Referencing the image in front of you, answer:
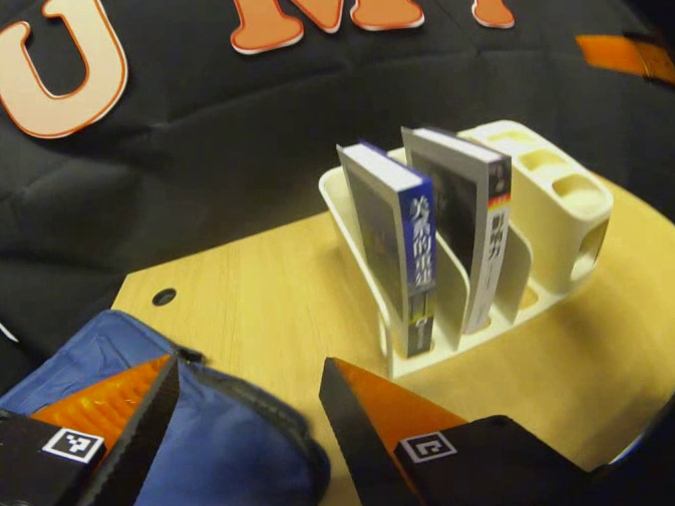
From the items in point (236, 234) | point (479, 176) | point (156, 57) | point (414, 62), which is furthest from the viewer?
point (236, 234)

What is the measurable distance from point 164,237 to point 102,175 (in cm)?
22.0

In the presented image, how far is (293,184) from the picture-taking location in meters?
0.646

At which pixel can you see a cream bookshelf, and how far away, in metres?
(511,273), 0.356 metres

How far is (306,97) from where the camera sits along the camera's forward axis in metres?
0.513

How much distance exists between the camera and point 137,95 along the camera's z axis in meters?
0.401

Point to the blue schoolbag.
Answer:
(215, 470)

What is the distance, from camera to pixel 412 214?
252mm

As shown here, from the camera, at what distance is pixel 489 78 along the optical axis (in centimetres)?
58.6

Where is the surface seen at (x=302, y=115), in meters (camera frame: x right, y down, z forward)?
(-0.051, -0.283, 0.537)

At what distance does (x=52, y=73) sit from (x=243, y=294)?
59.2cm

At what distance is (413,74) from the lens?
1.757ft

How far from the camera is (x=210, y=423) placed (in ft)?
0.874

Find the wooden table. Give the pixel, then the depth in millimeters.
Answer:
(265, 310), 516 millimeters

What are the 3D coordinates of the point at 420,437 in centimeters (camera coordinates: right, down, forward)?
(3.0, 6.1, 7.9)

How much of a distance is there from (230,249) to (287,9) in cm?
56.9

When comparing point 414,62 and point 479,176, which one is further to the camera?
point 414,62

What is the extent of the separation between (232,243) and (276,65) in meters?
0.450

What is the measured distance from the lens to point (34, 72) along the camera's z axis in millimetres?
281

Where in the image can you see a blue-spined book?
[405, 254]
